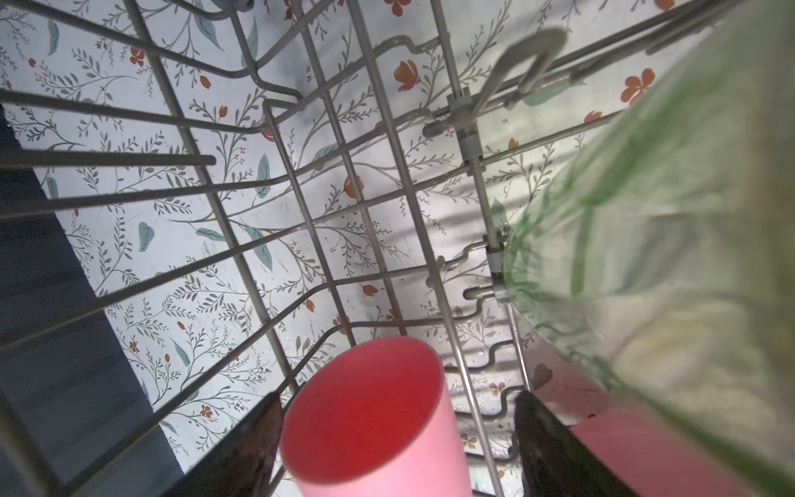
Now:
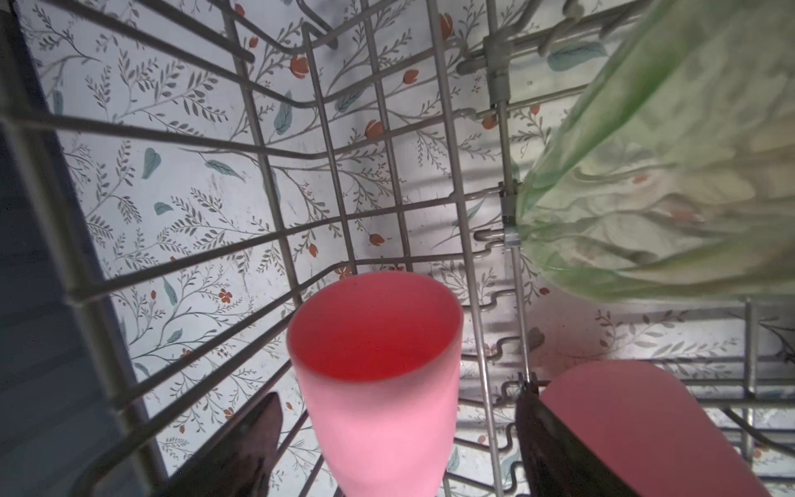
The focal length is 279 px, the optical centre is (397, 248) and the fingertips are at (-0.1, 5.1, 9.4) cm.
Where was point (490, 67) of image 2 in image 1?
[458, 127]
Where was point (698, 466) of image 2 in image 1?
out of view
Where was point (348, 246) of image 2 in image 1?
[342, 302]
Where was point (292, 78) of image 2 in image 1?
[266, 142]
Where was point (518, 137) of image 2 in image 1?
[499, 177]
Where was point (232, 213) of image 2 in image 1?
[227, 277]
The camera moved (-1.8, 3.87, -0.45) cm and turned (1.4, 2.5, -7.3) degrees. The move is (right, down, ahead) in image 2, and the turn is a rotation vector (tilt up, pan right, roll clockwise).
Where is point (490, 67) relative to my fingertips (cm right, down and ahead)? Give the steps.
In image 1: (458, 127)
Lens distortion: small
Without the rotation = (458, 127) rotated by (-1.4, -2.5, 7.3) degrees = (459, 144)
Parallax in y = 144 - 67 = 77 px
Pixels from centre = 144 - 248 = -104 px
Depth = (focal length * move down - pixels from centre * move ahead) / parallax = (279 * 3.87 - (-104) * (-0.45)) / 77 = (1079.73 - 46.8) / 77 = 1032.93 / 77 = 13.4 cm
Right of the camera ≈ 4.5 cm
Down from the camera ≈ -8.2 cm
From the fingertips = (right, down, depth) - fingertips = (4.5, -8.2, 13.4) - (-0.1, 5.1, 9.4) = (4.6, -13.3, 4.0) cm
Between the fingers? no
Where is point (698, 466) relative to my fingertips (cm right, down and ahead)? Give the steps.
In image 1: out of view, so can't triangulate
Depth by eye ≈ 10.8 cm
Right of the camera ≈ 11.7 cm
Down from the camera ≈ 7.9 cm
From the fingertips = (right, down, depth) - fingertips = (11.7, 7.9, 10.8) - (-0.1, 5.1, 9.4) = (11.8, 2.8, 1.4) cm
Between the fingers? no
